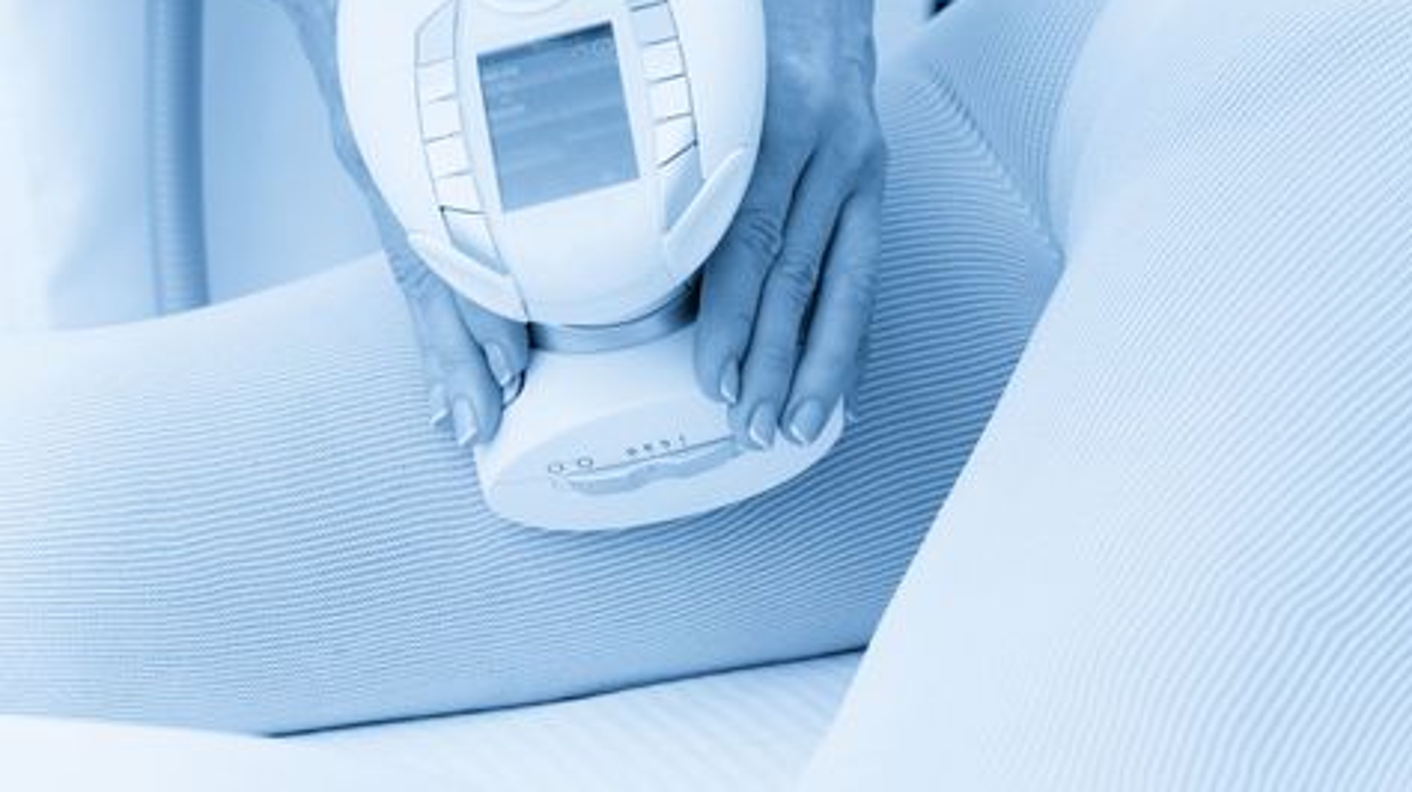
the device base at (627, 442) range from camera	1.5 m
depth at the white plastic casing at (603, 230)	1.4 m
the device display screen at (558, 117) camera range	1.4 m
